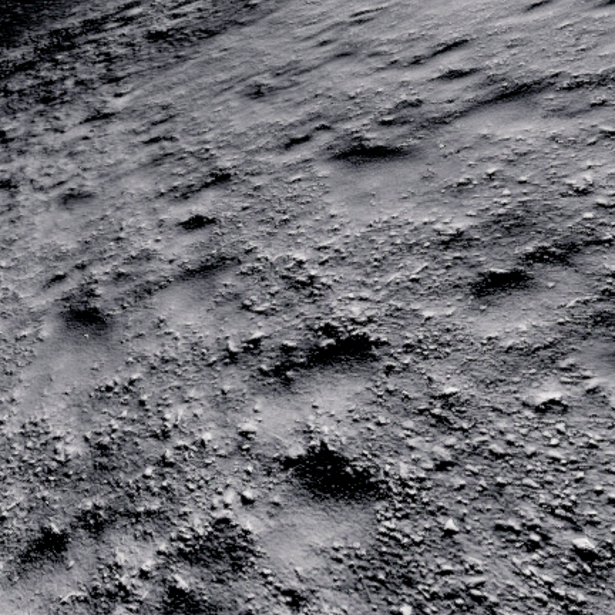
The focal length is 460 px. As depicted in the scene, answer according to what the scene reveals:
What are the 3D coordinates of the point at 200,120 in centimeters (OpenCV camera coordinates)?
(-219, -377, 898)

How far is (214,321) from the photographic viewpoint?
457cm

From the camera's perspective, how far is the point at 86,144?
35.1 feet

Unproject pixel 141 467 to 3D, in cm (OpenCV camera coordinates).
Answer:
(-137, 131, 361)

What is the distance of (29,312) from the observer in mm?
5966

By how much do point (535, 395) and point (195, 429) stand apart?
98.3 inches

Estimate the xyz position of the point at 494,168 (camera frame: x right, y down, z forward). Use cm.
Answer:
(185, -139, 479)

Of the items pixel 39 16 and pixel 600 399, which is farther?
pixel 39 16

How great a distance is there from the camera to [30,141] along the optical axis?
1289 cm

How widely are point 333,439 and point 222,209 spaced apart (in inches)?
152

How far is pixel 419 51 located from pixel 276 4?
27.2 ft

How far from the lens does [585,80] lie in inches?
211

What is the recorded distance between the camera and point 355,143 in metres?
6.15

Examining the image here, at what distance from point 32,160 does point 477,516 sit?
43.4 feet

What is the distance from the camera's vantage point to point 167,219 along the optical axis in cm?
647

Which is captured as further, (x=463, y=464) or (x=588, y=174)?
(x=588, y=174)

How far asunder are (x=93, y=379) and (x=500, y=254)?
13.3ft

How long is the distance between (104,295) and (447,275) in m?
4.12

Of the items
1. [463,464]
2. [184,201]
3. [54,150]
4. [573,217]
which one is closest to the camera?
[463,464]

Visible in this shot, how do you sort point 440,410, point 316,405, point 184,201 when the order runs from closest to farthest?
point 440,410, point 316,405, point 184,201

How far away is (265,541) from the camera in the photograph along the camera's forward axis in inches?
115

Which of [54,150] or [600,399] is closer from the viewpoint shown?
[600,399]

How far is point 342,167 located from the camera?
5831mm
